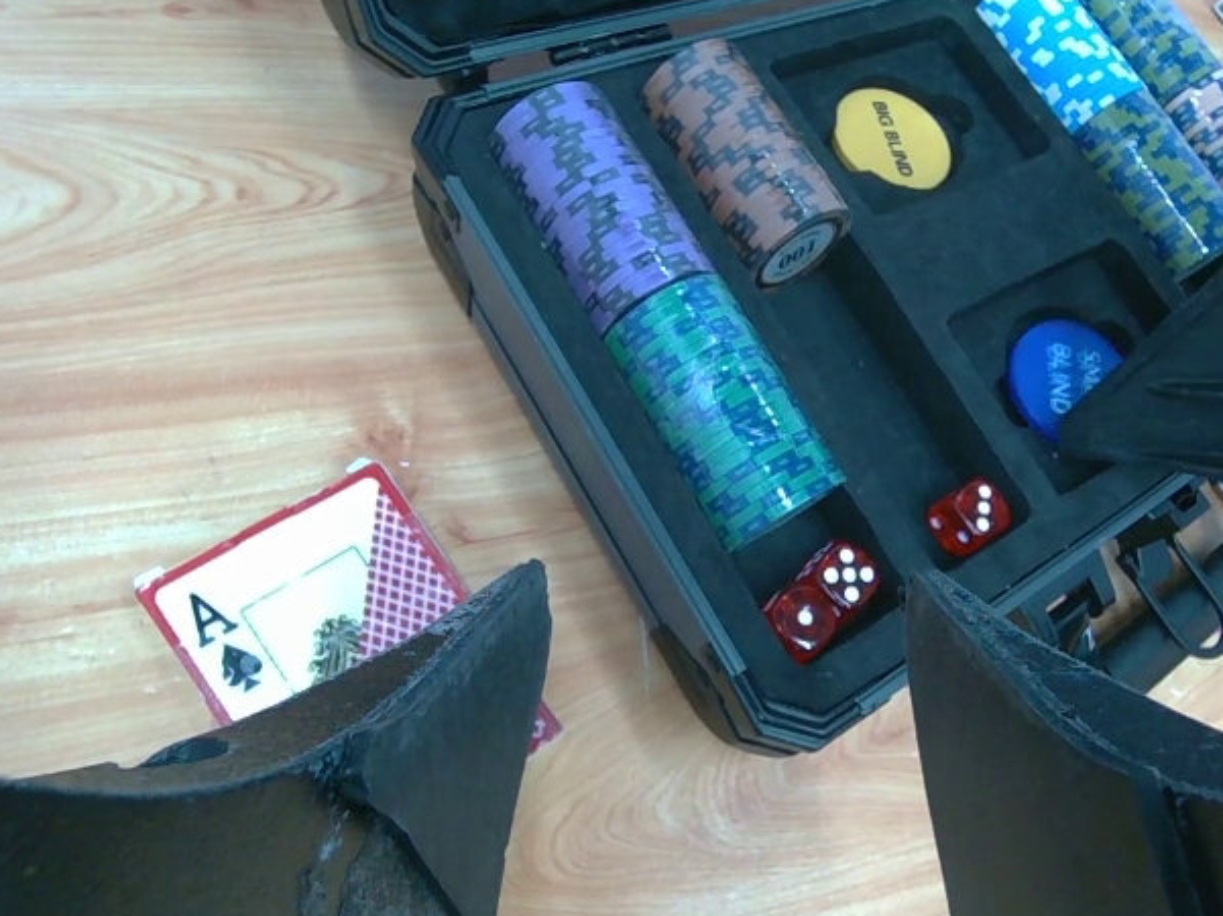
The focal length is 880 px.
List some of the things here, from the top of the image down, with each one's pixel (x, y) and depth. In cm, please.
- yellow big blind button: [888, 135]; 32.4 cm
- brown poker chip: [753, 174]; 25.6 cm
- purple poker chip: [611, 226]; 23.4 cm
- red dice: [973, 516]; 26.3 cm
- playing card: [332, 581]; 22.7 cm
- red dice: [837, 583]; 24.1 cm

